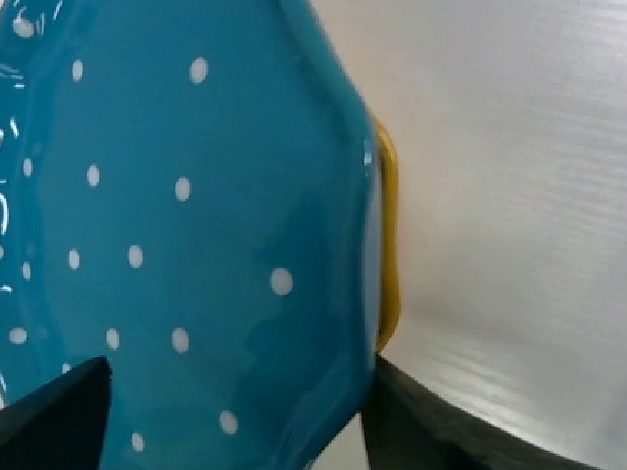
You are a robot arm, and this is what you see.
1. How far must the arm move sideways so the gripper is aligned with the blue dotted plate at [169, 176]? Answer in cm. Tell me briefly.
It comes to 2.2 cm to the left.
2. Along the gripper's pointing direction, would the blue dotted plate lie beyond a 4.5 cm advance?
yes
